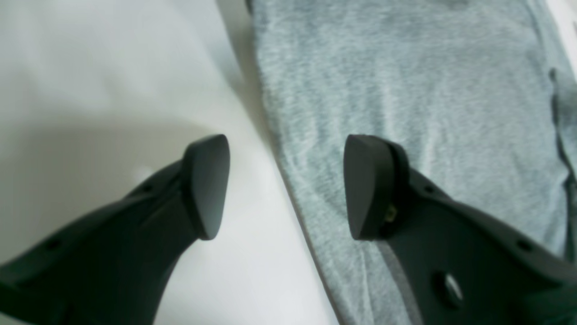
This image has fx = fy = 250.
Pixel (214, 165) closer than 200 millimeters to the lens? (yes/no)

yes

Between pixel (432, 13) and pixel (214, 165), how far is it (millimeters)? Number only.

218

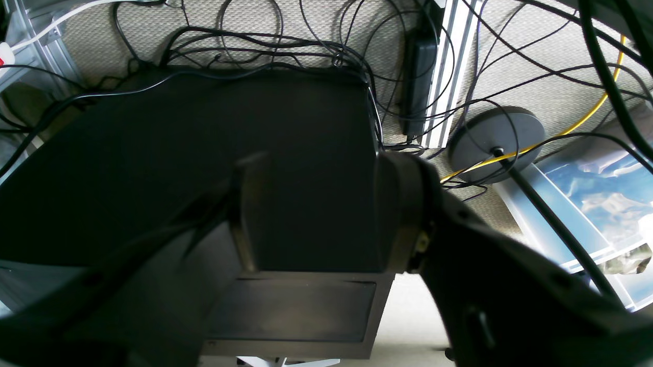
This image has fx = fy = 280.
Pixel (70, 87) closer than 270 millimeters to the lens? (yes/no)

no

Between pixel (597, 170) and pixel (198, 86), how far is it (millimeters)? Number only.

1004

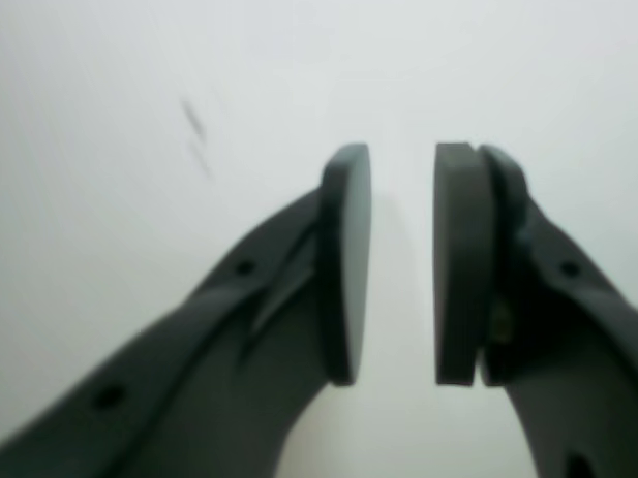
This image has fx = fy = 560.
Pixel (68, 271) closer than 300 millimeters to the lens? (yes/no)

yes

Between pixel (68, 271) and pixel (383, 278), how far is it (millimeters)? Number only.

102

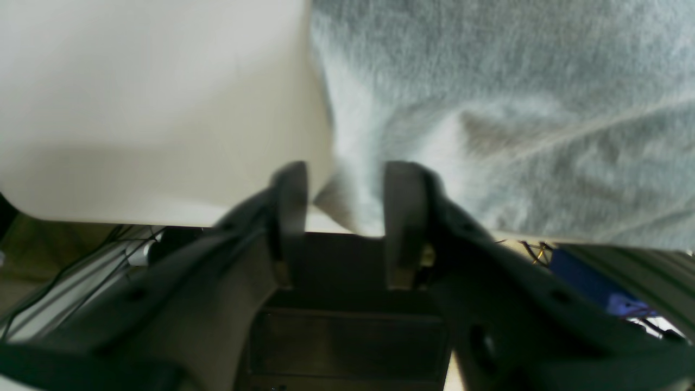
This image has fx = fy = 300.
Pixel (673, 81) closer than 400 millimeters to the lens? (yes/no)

yes

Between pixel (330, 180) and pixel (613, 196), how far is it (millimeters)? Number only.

197

